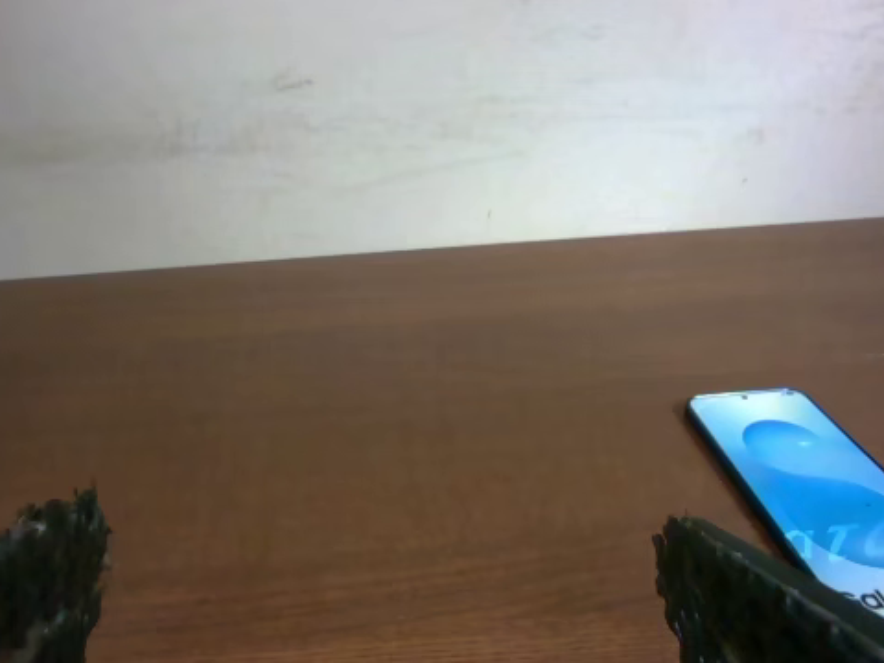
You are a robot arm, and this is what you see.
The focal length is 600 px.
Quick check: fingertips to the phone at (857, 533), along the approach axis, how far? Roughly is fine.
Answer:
approximately 14 centimeters
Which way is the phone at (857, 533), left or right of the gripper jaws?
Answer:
right
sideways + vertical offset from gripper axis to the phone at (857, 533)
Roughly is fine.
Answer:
right: 22 centimeters, then down: 14 centimeters
